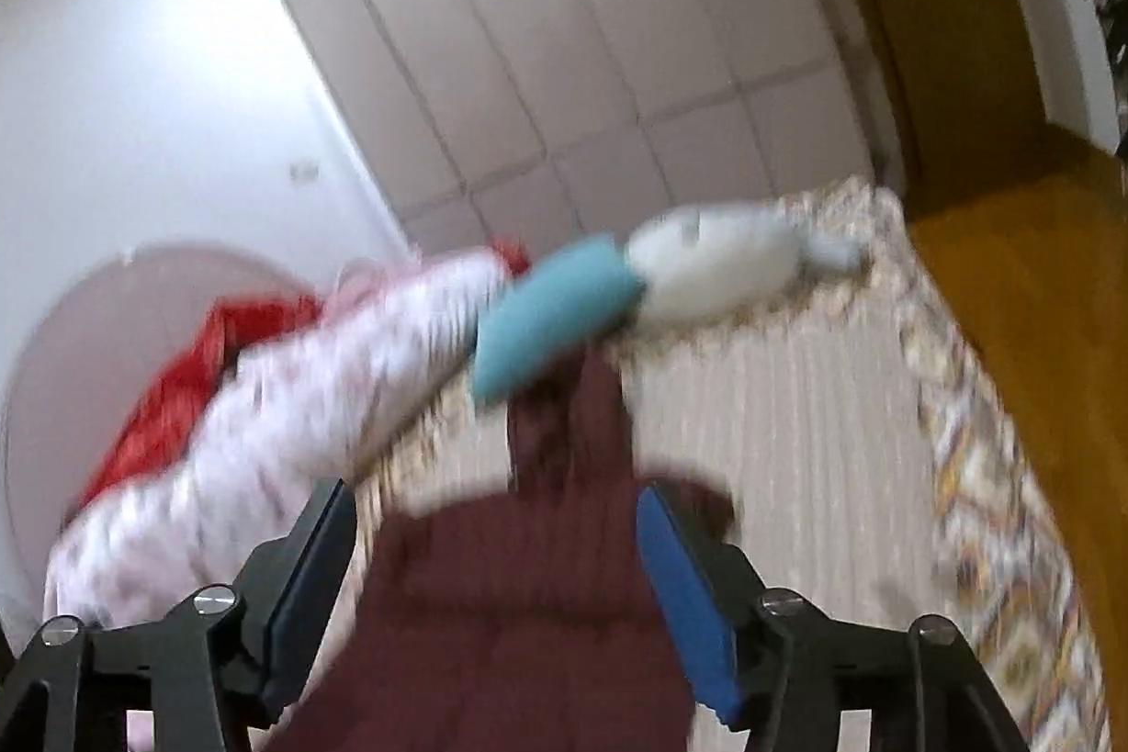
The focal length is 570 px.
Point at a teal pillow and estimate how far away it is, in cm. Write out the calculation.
Pixel: (583, 290)
Edge pixels: (475, 362), (626, 262)
Size in pixels = √((626 − 475)² + (362 − 262)²) = 181 px
Actual size ≈ 38.4 cm
Distance = focal length × actual size ÷ size in pixels = 570 × 38.4 ÷ 181 = 120.9 cm
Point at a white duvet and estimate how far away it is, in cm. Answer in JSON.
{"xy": [318, 402], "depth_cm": 114.6}
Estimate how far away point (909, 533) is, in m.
0.469
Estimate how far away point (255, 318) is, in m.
1.660
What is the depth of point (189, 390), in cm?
142.4
